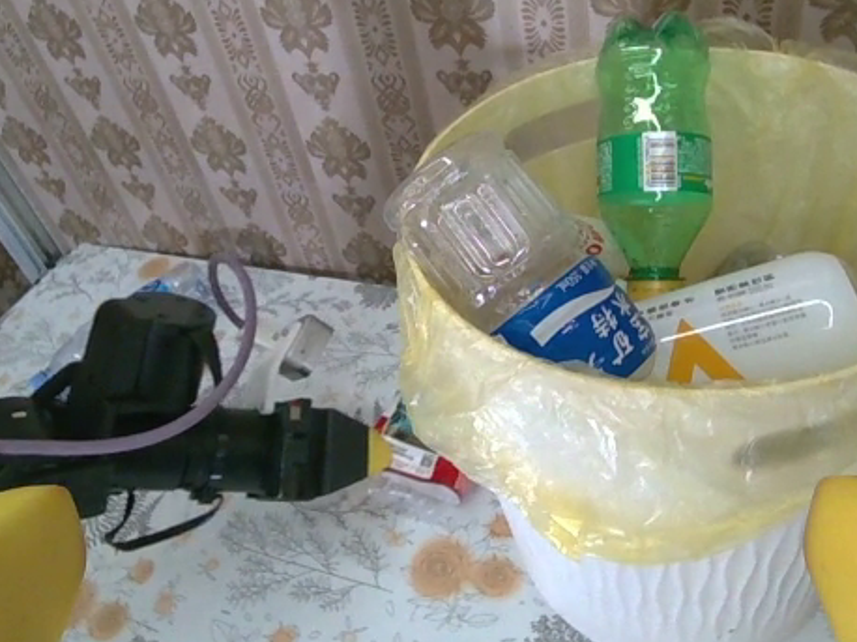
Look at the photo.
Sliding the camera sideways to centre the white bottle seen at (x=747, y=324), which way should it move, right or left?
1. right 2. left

1. right

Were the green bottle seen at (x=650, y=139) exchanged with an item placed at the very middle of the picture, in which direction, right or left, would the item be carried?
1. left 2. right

2. right

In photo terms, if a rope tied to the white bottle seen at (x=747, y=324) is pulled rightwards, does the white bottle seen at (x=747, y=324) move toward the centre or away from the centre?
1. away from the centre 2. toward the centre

1. away from the centre

